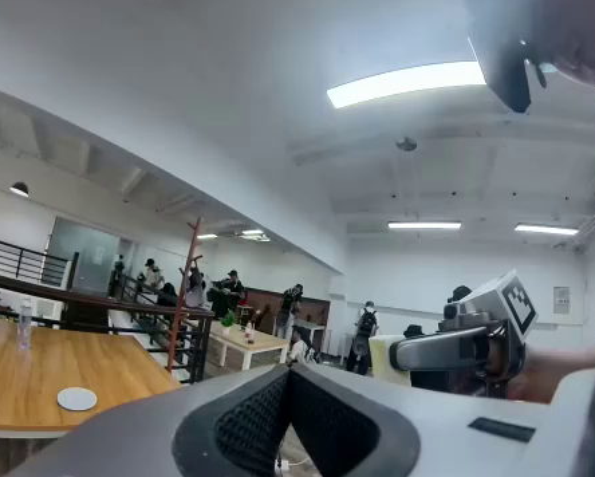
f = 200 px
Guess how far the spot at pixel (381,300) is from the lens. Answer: 4.10 metres
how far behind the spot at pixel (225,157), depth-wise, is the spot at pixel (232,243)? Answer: 4.70 metres
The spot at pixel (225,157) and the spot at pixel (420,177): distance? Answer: 2.74 metres
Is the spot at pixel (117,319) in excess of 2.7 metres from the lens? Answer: Yes
